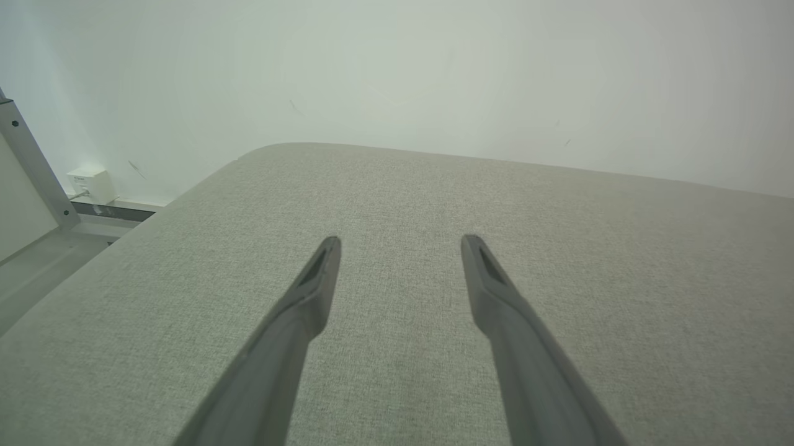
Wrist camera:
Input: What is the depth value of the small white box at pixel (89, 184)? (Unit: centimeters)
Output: 75
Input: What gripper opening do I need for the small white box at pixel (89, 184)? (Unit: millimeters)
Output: 78
